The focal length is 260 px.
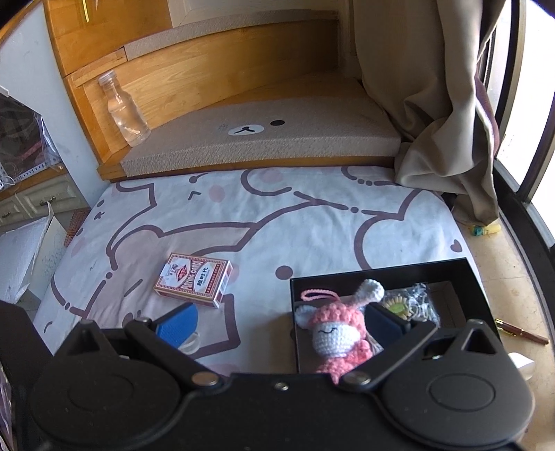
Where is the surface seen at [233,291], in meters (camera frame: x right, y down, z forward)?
(-0.060, 0.063, 0.302)

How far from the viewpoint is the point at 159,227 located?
389 mm

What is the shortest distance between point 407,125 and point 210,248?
43.9 centimetres

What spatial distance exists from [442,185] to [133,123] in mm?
638

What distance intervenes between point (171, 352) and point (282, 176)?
409 mm

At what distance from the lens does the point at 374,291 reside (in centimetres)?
21.9

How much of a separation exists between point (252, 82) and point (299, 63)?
18.6 cm

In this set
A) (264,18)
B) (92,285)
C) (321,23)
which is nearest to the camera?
(92,285)

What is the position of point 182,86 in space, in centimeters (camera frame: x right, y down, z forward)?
(-24.4, -37.1, 50.8)

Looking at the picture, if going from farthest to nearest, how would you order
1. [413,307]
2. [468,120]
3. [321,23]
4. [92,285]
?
[321,23], [92,285], [468,120], [413,307]

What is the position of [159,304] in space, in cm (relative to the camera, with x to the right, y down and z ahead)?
(-15.8, 8.3, 29.4)

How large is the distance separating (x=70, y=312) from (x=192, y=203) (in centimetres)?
28.5

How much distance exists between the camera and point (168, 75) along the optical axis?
1.524 ft

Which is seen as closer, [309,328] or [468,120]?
[309,328]

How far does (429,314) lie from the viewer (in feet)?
0.73

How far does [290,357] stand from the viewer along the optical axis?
0.24 meters

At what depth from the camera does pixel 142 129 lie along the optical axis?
1.561 feet

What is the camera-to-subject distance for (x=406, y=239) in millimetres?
336

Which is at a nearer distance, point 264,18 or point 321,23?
point 264,18

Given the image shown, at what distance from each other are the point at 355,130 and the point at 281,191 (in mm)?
172

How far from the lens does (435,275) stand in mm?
247

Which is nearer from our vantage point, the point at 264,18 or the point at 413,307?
the point at 413,307

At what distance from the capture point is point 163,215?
0.41 metres
